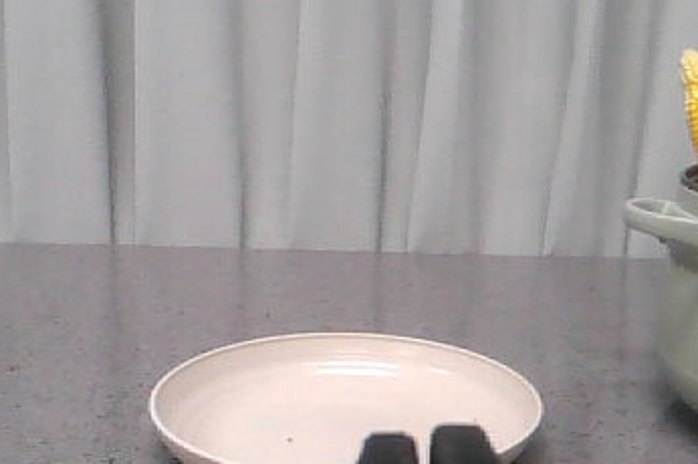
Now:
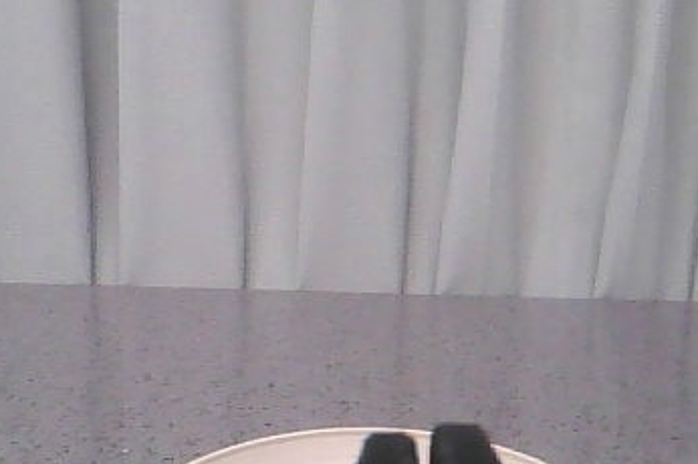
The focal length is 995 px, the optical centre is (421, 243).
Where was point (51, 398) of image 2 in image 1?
[90, 324]
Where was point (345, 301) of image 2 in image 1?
[329, 257]
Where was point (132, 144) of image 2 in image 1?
[146, 124]
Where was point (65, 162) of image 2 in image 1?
[89, 140]
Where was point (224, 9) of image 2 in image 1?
[224, 9]
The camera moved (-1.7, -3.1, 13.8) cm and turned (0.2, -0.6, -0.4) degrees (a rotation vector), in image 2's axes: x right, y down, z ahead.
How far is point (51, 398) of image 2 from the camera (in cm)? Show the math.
Match in image 1: (90, 324)
Lens distortion: small
With the camera's turn undone = (90, 324) rotated by (-0.2, 0.6, 0.4) degrees = (101, 325)
Parallax in y = 325 - 398 = -73 px
Pixels from centre = 325 - 243 = 82 px
Depth = (focal length * move down - pixels from centre * move ahead) / parallax = (995 * (-3.1) - 82 * 13.8) / (-73) = (-3084.5 - 1131.6) / (-73) = -4216.1 / (-73) = 57.8 cm
